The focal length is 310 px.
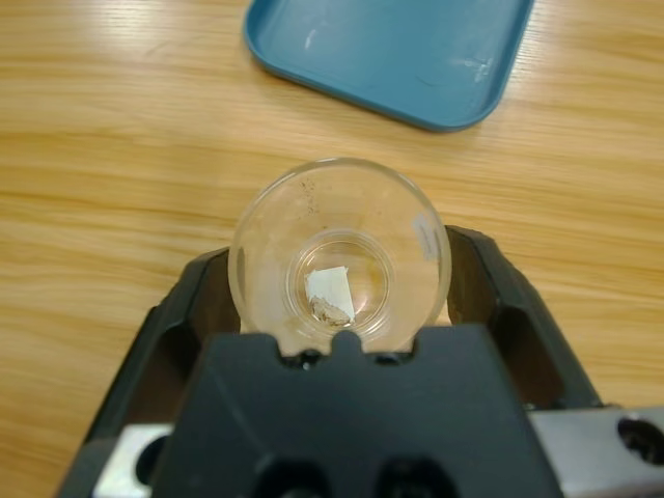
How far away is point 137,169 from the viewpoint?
19.7cm

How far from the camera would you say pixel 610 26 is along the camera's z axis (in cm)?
20.6

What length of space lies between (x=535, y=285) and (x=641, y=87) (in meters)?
0.160

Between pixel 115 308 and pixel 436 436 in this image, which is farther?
pixel 115 308

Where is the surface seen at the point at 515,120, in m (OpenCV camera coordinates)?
(0.113, -0.095, 0.197)

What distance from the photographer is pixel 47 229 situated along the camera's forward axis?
0.193 meters

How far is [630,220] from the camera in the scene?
0.186 metres

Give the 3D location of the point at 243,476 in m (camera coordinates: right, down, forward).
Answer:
(-0.013, 0.029, 0.043)

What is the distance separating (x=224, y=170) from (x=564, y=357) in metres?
0.196

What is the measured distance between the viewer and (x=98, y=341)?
0.596ft

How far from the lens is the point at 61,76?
0.687 ft

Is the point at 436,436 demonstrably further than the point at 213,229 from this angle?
No

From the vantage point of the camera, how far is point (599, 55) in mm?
203

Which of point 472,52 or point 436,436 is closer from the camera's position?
point 436,436

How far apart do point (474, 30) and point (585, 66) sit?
79mm

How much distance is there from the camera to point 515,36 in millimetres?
200

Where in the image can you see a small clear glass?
(340, 301)

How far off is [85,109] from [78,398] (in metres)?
0.187
